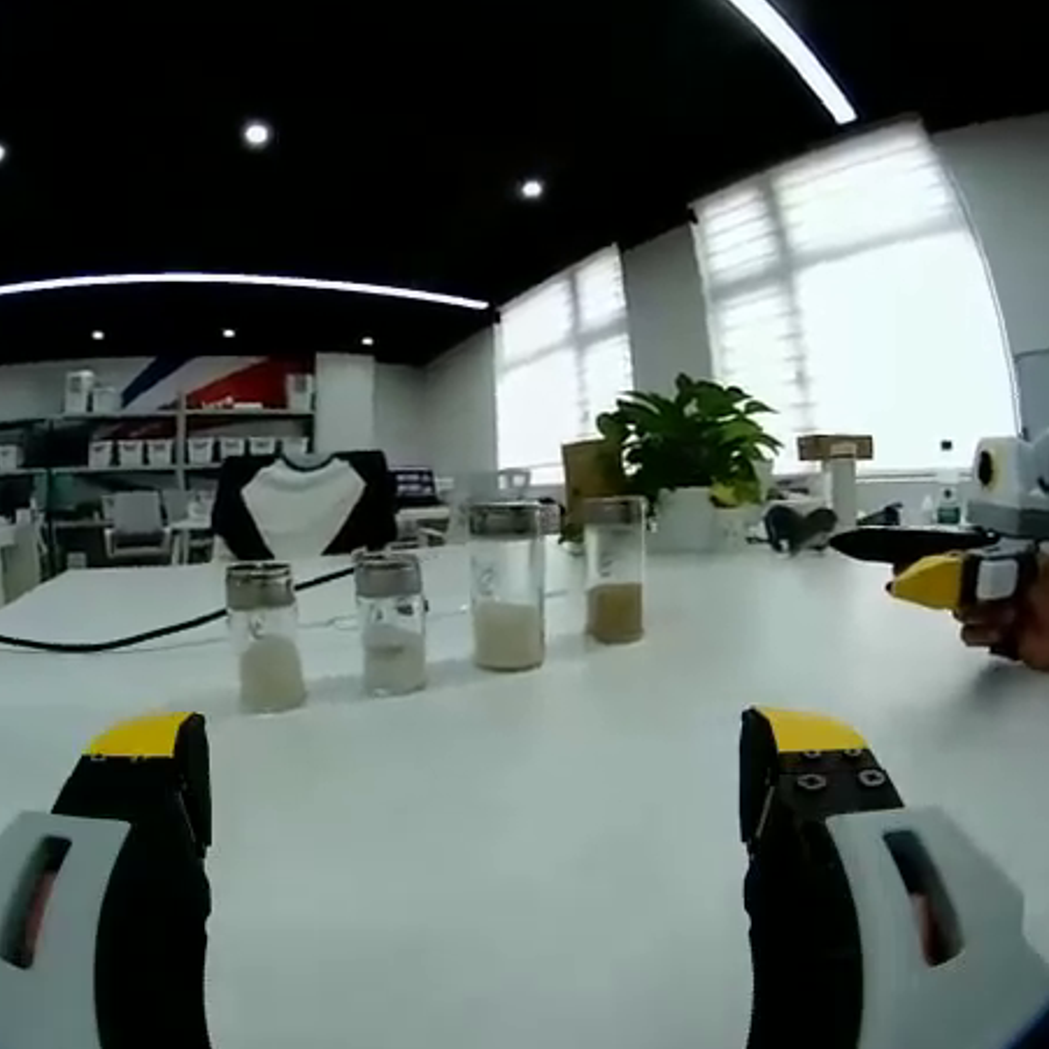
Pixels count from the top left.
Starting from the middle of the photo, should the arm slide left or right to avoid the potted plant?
left
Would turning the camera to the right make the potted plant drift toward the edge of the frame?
no
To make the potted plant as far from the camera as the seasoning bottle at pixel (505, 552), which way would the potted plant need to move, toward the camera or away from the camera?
toward the camera
